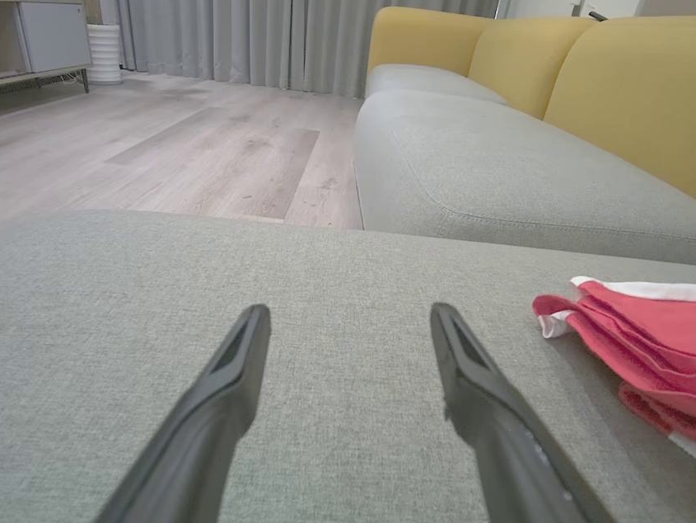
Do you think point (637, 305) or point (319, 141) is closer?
point (637, 305)

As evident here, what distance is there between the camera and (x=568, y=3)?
200.3 cm

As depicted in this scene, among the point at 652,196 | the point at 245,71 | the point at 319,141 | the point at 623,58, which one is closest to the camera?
the point at 652,196

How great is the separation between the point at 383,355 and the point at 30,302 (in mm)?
209

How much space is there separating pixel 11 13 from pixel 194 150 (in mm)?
1125

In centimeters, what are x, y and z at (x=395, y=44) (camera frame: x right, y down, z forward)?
(29.3, -132.6, 253.0)

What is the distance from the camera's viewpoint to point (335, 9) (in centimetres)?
308.4

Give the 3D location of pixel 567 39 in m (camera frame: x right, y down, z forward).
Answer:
(0.763, -0.774, 1.419)

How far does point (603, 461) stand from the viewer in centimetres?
16.8

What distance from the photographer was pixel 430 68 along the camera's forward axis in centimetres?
246.2

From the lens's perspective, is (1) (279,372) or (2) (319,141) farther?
(2) (319,141)

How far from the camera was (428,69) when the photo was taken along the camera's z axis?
7.675ft

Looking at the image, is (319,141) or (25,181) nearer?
(25,181)

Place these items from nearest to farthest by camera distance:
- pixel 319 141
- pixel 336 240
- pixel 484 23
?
1. pixel 336 240
2. pixel 319 141
3. pixel 484 23

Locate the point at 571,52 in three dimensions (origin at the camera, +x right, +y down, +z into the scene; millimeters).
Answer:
(750, -703, 1369)

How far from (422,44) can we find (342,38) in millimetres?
941

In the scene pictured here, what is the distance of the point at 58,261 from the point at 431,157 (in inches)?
23.37

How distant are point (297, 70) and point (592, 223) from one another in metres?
3.163

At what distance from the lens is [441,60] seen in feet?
8.174

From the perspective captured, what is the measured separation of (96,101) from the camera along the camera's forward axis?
2.240 meters

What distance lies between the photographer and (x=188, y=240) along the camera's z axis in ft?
1.053

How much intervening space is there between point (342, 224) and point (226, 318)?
3.330 ft

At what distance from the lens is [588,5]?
1815 mm
